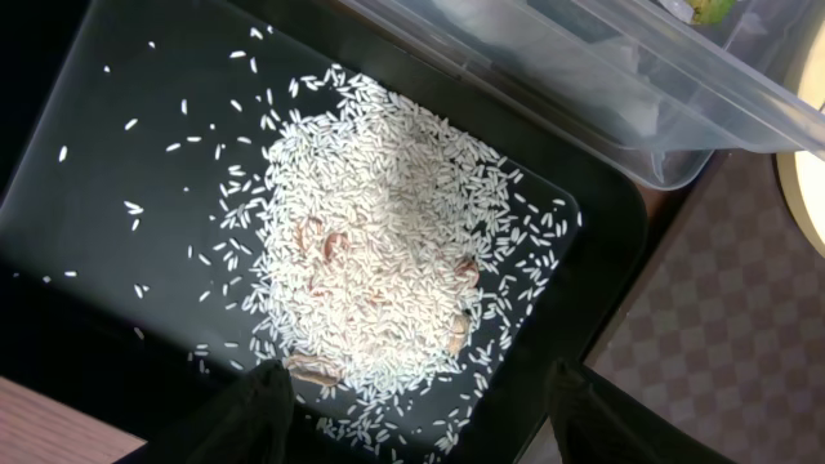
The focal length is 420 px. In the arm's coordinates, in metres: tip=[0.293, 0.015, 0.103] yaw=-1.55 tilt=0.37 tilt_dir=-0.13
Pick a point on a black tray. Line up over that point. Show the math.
Black tray: pixel (61, 201)
Going straight down, the gripper lands at: (400, 282)
Gap right in the picture ≈ -0.159 m
Gap up in the picture ≈ 0.036 m
Picture right, in the arm's axes = (cos(yaw), sin(yaw)) = (cos(-1.55), sin(-1.55)) = (0.021, -1.000)
Picture up, in the arm's axes = (-sin(yaw), cos(yaw)) = (1.000, 0.021)
Move = gap right × picture right + gap up × picture up = -0.159 × (0.021, -1.000) + 0.036 × (1.000, 0.021) = (0.033, 0.160) m
Goal = tip + move = (0.293, 0.015) + (0.033, 0.160) = (0.326, 0.175) m
Distance to move = √(0.033² + 0.160²) = 0.163 m
Already lined up (within 0.02 m)? 0.163 ≥ 0.02, so no
